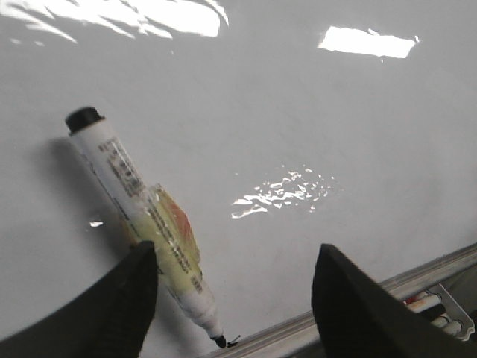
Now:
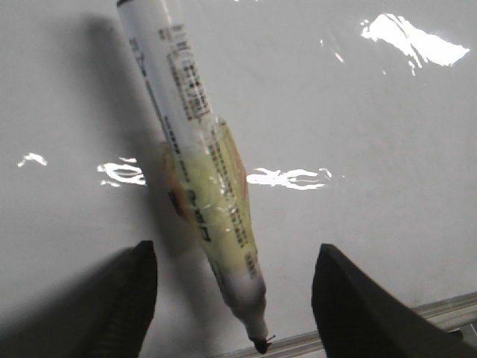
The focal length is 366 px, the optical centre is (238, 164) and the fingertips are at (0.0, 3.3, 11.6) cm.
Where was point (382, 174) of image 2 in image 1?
[305, 190]
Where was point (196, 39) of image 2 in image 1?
[131, 133]
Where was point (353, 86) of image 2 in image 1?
[264, 133]
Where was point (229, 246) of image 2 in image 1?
[177, 274]
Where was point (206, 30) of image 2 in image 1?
[138, 125]
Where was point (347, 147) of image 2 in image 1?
[270, 177]
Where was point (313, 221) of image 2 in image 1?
[254, 239]
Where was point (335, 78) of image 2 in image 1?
[249, 131]
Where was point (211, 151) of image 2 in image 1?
[150, 213]
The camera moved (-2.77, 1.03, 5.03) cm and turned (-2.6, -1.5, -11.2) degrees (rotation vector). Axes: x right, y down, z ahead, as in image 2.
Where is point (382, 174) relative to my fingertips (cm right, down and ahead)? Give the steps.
Match in image 1: (305, 190)
Lens distortion: small
Without the rotation = (305, 190) rotated by (2.6, 1.5, 11.2) degrees = (310, 187)
Shift in x = 310 - 382 = -72 px
Pixels from centre = 310 - 238 = 72 px
Depth = (focal length · move right - pixels from centre · move ahead) / shift = (366 · (-2.77) - 72 · 5.03) / (-72) = (-1013.82 - 362.16) / (-72) = -1375.98 / (-72) = 19.1 cm
Right of the camera = (x - centre x) · depth / focal length = (382 - 238) · 19.1 / 366 = 7.5 cm
Down from the camera = (y - centre y) · depth / focal length = (174 - 164) · 19.1 / 366 = 0.5 cm
From the fingertips = (right, down, depth) - fingertips = (7.5, 0.5, 19.1) - (0.0, 3.3, 11.6) = (7.5, -2.8, 7.5) cm
Would closing now pinch that exact spot? no
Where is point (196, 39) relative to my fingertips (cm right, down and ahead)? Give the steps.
Match in image 1: (131, 133)
Lens distortion: small
Without the rotation = (131, 133) rotated by (2.6, 1.5, 11.2) degrees = (150, 97)
Shift in y = 97 - 39 = 58 px
Pixels from centre = 97 - 164 = -67 px
Depth = (focal length · move down - pixels from centre · move ahead) / shift = (366 · 1.03 - (-67) · 5.03) / 58 = (376.98 - (-337.01)) / 58 = 713.99 / 58 = 12.3 cm
Right of the camera = (x - centre x) · depth / focal length = (196 - 238) · 12.3 / 366 = -1.4 cm
Down from the camera = (y - centre y) · depth / focal length = (39 - 164) · 12.3 / 366 = -4.2 cm
From the fingertips = (right, down, depth) - fingertips = (-1.4, -4.2, 12.3) - (0.0, 3.3, 11.6) = (-1.4, -7.5, 0.7) cm
Would closing now pinch that exact spot? no
